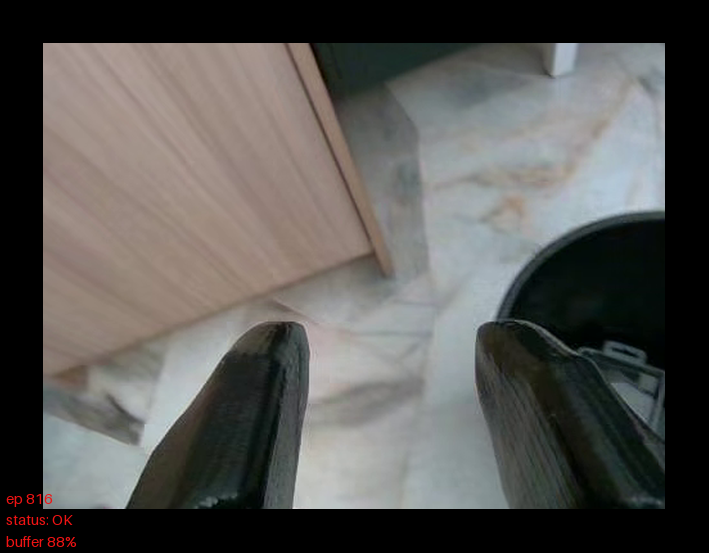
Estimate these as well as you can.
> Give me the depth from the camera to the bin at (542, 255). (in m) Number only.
0.455
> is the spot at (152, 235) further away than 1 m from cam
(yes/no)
No.
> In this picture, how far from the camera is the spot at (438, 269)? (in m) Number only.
0.782
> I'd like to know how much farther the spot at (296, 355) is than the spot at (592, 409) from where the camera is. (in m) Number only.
0.024
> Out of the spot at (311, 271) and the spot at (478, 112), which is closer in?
spot at (311, 271)
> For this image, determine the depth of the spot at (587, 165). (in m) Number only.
0.800
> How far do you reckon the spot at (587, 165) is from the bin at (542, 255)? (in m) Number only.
0.422
